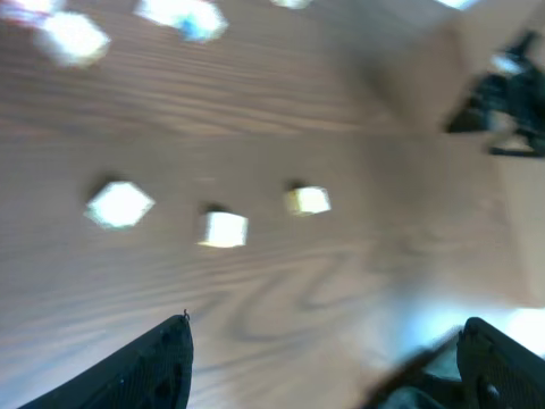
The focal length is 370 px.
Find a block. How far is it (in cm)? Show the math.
Location: (224, 225)
Opposite edges: (221, 246), (225, 211)
Size in pixels = sqrt((225 - 221)^2 + (246 - 211)^2) = 35 px
Actual size: about 3.7 cm
Distance = focal length * actual size / size in pixels = 370 * 3.7 / 35 = 39.1 cm
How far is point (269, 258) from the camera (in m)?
0.447
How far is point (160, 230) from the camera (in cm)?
36.9
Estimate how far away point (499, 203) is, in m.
0.921
